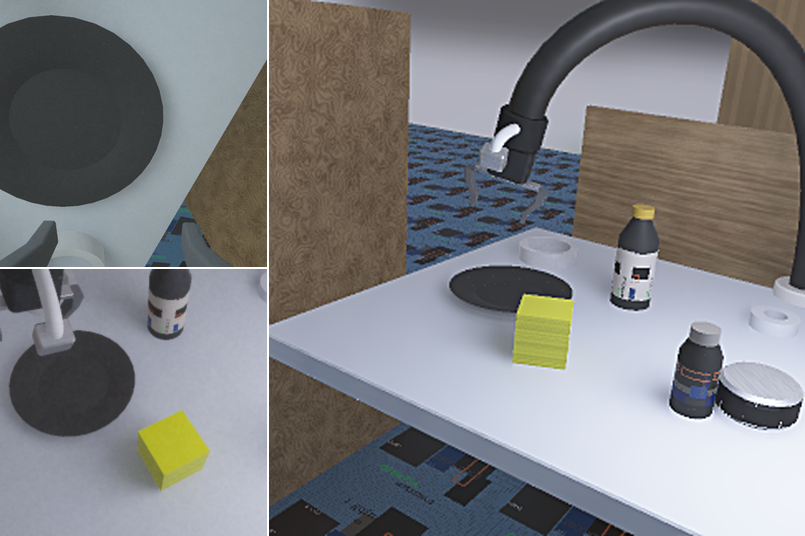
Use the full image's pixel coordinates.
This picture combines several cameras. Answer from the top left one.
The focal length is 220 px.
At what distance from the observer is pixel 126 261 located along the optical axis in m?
0.30

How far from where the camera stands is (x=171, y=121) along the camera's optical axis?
224 mm

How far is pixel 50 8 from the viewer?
16.4 centimetres

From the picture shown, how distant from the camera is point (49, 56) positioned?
169mm

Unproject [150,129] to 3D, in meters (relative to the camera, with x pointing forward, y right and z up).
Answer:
(0.208, 0.017, 0.004)

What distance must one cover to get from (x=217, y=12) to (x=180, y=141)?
0.12 m

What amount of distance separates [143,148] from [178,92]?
2.51 inches

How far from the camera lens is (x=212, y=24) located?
7.56 inches

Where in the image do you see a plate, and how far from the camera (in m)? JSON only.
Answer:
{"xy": [56, 110], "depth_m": 0.192}

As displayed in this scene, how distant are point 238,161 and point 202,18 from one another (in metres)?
0.56

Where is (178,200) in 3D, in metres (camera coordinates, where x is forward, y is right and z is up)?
(0.271, 0.056, -0.083)

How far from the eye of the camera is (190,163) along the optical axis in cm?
25.1

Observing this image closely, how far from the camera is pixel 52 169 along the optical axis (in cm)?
21.4

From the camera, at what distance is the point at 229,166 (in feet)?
2.23

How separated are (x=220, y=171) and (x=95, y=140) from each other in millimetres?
601
